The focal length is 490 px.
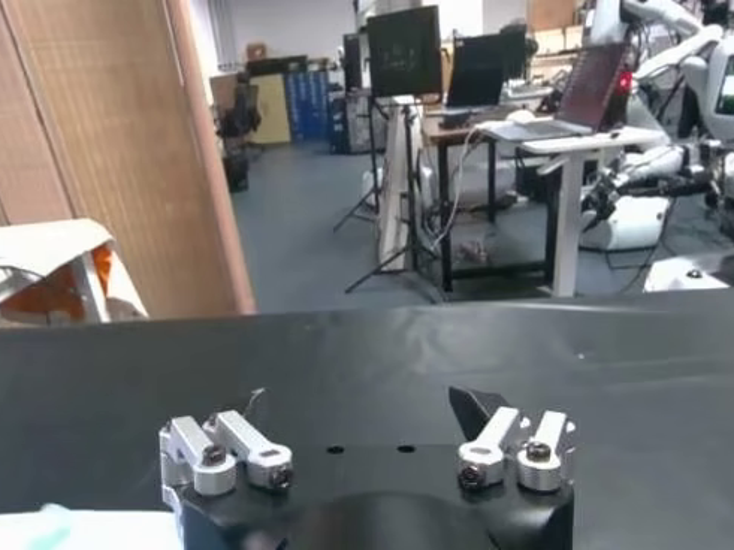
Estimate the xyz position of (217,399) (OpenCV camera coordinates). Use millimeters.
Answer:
(-142, 118, 456)

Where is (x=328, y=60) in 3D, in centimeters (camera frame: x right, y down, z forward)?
(-50.4, -270.9, 623.3)

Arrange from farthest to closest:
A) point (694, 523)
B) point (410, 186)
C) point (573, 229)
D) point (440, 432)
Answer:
point (410, 186)
point (573, 229)
point (440, 432)
point (694, 523)

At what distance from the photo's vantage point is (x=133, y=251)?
1874mm

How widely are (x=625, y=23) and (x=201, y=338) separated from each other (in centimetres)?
266.1

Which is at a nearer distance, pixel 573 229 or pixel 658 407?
pixel 658 407

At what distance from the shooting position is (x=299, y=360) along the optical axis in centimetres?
50.6

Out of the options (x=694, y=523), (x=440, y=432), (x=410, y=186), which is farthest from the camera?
(x=410, y=186)

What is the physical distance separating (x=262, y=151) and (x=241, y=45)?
51.91 inches

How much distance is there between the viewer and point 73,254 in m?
1.088

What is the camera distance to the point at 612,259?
2623mm

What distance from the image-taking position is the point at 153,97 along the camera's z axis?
1.752 m

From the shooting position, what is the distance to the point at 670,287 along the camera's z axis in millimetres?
1738

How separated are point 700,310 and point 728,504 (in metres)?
0.265

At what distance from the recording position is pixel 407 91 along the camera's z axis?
2.059m

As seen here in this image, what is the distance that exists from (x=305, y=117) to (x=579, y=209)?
17.714 feet

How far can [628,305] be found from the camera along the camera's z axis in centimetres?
55.1

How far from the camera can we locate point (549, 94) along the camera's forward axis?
9.725 feet

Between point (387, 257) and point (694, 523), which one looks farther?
point (387, 257)

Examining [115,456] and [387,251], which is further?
[387,251]

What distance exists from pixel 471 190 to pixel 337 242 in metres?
1.235

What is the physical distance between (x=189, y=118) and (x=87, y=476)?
66.96 inches

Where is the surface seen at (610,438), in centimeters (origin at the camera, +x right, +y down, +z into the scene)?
(18.1, 12.2, 37.6)
